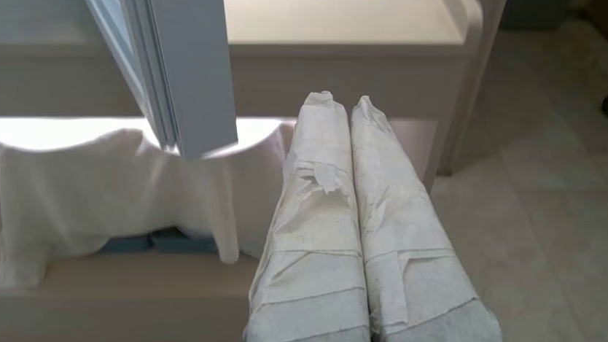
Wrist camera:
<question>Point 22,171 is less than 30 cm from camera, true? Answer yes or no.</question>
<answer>no</answer>
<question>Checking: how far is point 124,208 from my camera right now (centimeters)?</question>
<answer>around 78.6 cm</answer>
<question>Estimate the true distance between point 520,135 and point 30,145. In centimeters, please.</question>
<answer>around 149.9 cm</answer>
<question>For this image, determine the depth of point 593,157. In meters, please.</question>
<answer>around 1.588 m</answer>
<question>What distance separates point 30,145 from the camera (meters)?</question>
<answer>around 0.728 m</answer>
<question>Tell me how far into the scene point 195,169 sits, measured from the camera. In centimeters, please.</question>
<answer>around 71.6 cm</answer>
